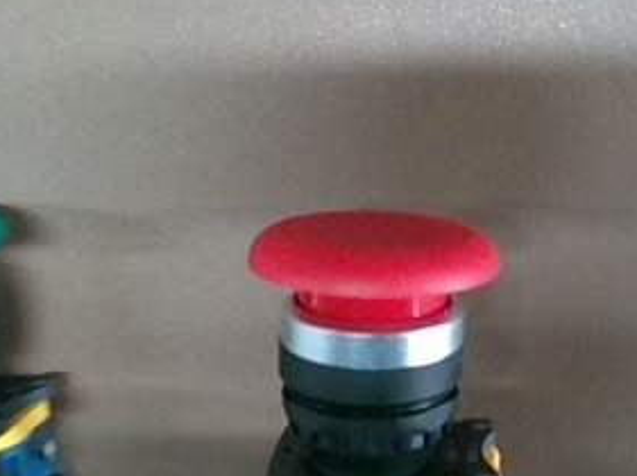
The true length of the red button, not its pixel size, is 3.8 cm.
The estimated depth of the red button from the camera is 12.9 cm.
